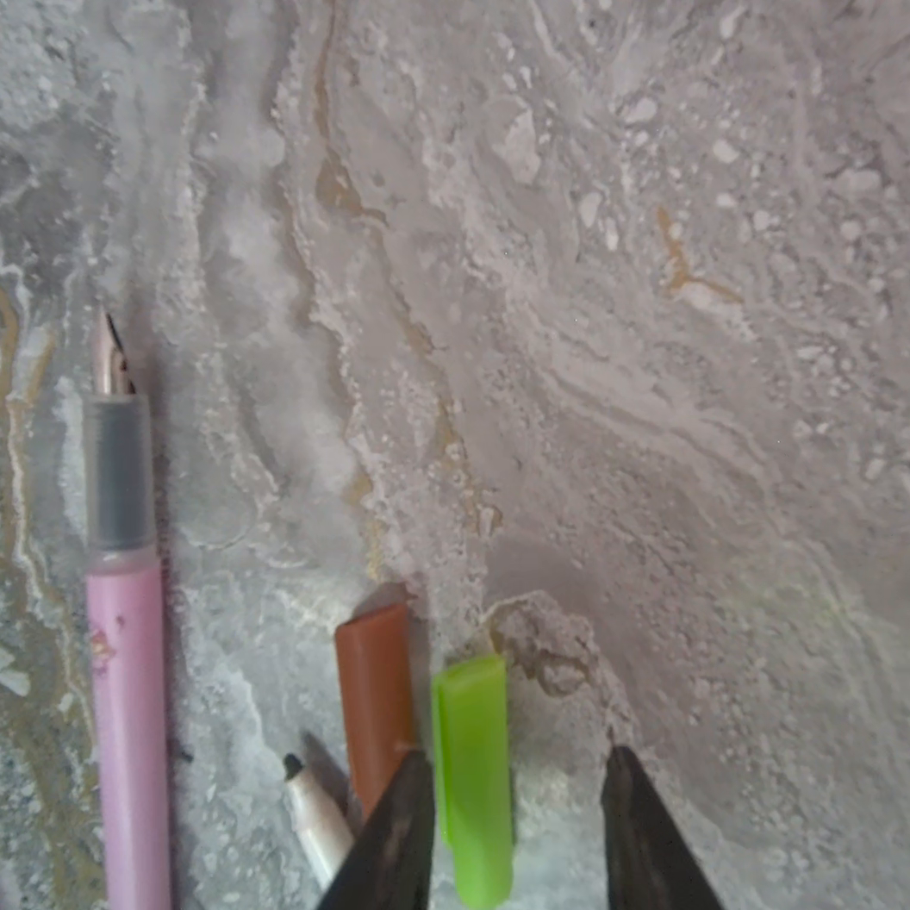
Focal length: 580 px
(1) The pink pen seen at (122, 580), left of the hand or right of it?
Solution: Left.
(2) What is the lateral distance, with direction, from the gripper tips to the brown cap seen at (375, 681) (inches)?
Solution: Left 1 in.
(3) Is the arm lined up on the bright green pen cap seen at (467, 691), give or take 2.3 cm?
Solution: Yes.
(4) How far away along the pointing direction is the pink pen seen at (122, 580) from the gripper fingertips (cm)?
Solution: Roughly 2 cm.
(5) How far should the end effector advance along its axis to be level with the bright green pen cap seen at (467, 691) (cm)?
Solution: Roughly 1 cm.
